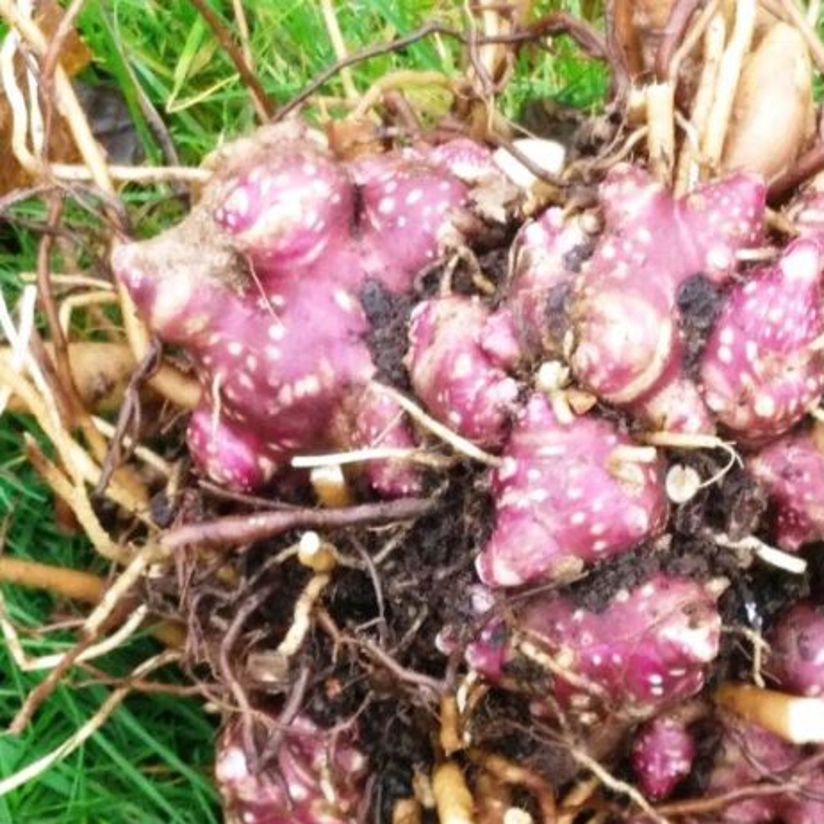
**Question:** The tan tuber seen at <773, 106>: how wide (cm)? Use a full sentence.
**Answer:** The tan tuber seen at <773, 106> is roughly 2.3 cm across.

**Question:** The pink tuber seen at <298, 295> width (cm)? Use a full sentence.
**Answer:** Measured across, the pink tuber seen at <298, 295> comes to 8.8 cm.

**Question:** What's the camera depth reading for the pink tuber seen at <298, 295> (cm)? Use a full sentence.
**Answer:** From the viewpoint of this photo, the pink tuber seen at <298, 295> is 64.7 cm away.

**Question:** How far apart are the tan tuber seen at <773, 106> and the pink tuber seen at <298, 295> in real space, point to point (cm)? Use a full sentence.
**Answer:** The Euclidean distance from the tan tuber seen at <773, 106> to the pink tuber seen at <298, 295> measures 14.9 cm.

